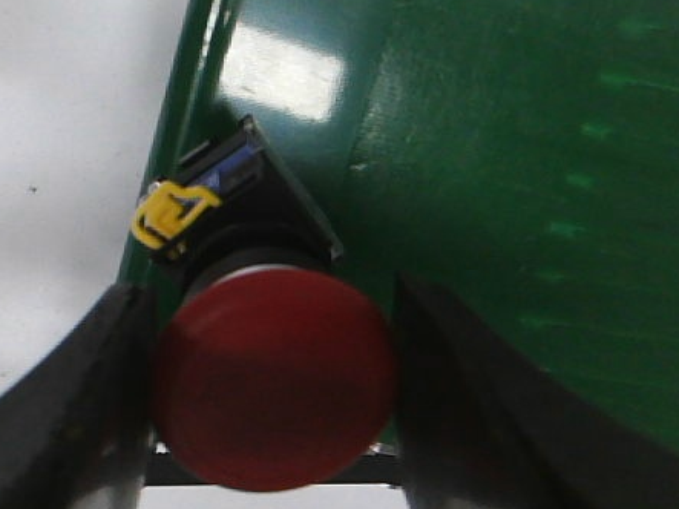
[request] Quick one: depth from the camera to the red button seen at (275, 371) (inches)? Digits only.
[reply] 4.5
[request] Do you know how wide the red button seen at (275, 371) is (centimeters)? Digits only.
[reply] 3.8
